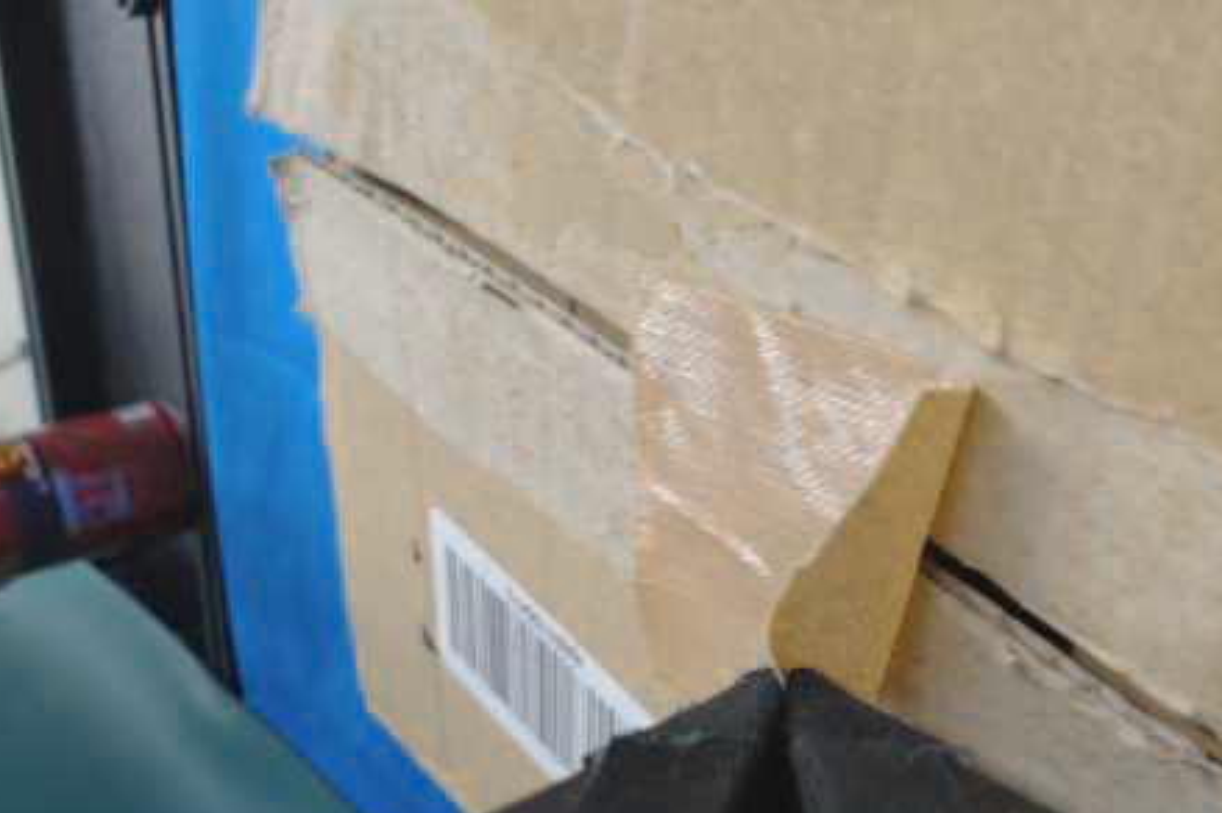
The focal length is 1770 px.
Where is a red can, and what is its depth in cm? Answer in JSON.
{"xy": [34, 494], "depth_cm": 59.6}
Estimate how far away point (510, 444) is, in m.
0.22
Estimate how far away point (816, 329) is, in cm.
16.1
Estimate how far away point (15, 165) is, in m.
0.64
